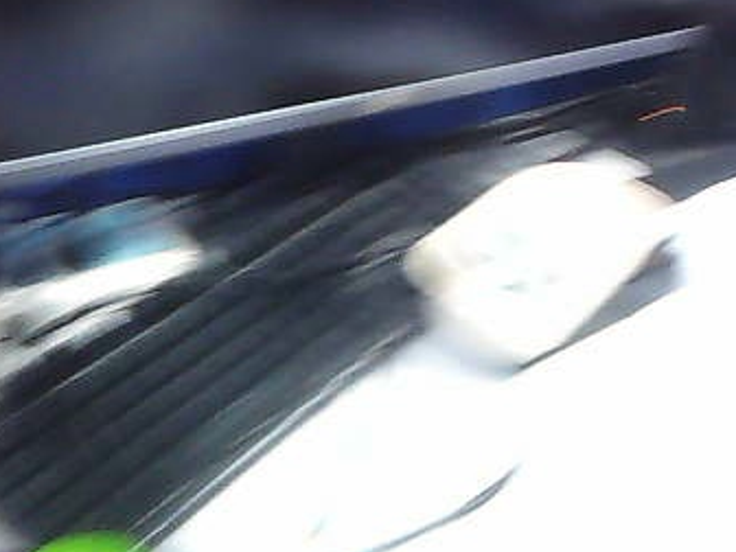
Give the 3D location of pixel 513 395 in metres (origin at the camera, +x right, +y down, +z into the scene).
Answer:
(0.097, 0.079, 0.665)

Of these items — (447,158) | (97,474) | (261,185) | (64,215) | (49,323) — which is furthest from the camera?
(447,158)

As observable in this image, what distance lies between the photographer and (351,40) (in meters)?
0.652

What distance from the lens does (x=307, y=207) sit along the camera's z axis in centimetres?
74.9

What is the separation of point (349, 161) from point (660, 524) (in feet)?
1.239

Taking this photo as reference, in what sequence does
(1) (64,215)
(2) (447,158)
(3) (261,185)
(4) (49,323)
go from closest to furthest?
(4) (49,323), (1) (64,215), (3) (261,185), (2) (447,158)

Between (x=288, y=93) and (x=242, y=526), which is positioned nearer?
(x=242, y=526)

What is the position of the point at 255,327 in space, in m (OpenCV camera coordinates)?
(-0.072, 0.033, 0.636)

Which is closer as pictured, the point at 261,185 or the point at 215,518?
the point at 215,518

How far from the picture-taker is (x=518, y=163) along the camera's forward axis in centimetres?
92.6

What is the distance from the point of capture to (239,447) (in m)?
0.569

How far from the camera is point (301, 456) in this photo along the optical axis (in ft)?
1.978

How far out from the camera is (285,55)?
63.0 centimetres

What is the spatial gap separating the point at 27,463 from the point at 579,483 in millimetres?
316

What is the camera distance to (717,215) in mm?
868

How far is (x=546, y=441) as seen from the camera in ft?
2.068

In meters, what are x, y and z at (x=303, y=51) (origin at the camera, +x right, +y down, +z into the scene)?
(-0.042, -0.145, 0.636)

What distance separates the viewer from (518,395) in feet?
2.182

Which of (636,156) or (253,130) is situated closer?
(253,130)

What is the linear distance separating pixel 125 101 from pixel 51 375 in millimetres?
167

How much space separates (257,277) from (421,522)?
0.205 meters

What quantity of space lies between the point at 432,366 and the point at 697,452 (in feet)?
0.579

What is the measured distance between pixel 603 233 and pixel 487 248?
102mm
